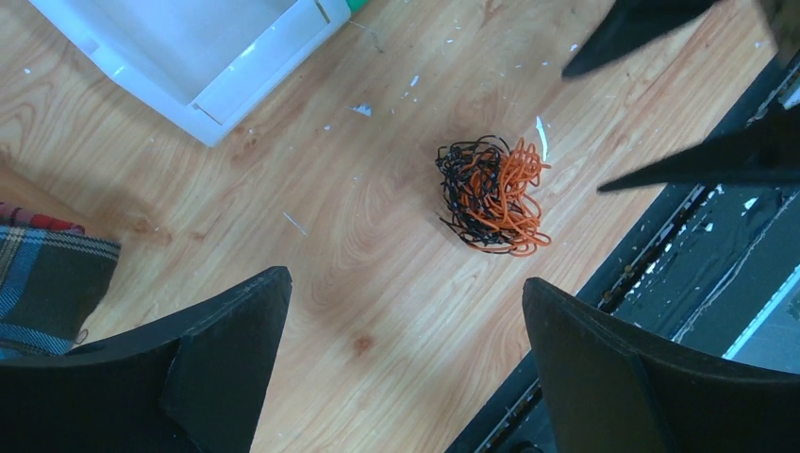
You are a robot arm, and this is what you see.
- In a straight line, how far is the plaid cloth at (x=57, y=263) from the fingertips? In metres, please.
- About 0.176 meters
